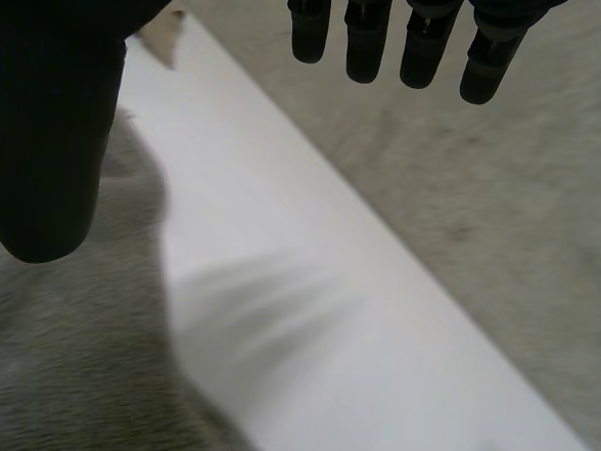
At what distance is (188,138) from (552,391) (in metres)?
0.538

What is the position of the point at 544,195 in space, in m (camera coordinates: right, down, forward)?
(0.295, -0.036, 0.491)

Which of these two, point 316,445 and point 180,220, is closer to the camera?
point 316,445

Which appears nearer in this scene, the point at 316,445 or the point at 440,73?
the point at 316,445

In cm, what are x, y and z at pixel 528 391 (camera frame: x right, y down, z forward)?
(28.4, 20.6, 50.5)

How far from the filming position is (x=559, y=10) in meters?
0.462

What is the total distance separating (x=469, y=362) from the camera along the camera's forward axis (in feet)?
1.502

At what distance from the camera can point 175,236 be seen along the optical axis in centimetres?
32.2

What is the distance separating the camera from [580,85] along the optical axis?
1.503 ft

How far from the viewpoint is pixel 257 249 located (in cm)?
36.7

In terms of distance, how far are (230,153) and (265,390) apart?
27.3 cm

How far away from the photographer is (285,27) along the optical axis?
0.662 metres

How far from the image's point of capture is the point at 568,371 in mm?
499

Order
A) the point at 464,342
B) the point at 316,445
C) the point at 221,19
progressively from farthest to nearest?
the point at 221,19 > the point at 464,342 > the point at 316,445

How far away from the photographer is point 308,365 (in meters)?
0.309

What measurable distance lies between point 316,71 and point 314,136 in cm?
10.3

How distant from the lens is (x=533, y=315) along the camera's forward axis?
51.3 centimetres

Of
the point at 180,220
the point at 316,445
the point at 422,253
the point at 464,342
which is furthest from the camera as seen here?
the point at 422,253

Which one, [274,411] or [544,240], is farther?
[544,240]

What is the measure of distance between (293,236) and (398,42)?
1.113 ft

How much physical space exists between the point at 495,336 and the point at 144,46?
59.6 cm

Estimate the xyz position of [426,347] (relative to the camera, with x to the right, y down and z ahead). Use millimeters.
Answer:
(131, 127, 423)

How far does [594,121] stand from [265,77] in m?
0.481
